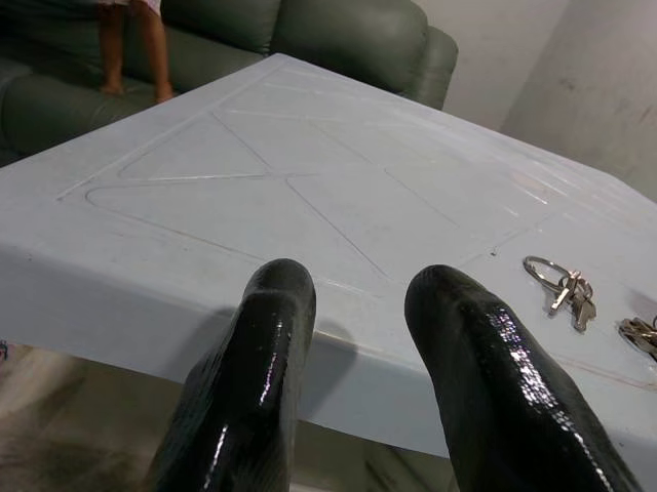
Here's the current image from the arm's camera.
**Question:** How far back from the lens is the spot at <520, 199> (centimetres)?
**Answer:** It's about 41.9 centimetres away.

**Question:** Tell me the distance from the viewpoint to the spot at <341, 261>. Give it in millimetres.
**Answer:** It's roughly 191 millimetres from the lens.

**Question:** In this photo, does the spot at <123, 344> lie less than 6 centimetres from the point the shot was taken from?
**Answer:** No

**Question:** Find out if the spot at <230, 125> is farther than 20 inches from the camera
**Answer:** No

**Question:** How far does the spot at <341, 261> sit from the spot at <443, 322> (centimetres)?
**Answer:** It comes to 11.0 centimetres.

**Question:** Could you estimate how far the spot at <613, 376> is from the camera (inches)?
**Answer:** About 7.5 inches.

